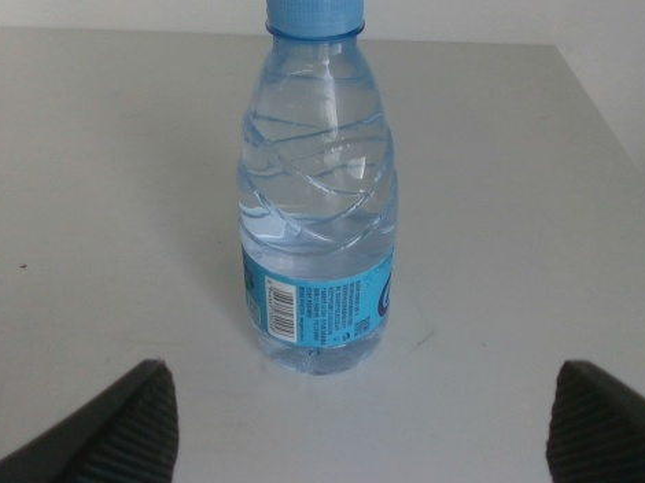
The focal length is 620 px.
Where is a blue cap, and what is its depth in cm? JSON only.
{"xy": [312, 14], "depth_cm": 19.4}
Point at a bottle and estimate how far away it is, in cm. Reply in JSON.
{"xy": [314, 166], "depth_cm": 21.9}
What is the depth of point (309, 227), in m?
0.231
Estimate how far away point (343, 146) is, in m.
0.216
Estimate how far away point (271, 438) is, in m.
0.260
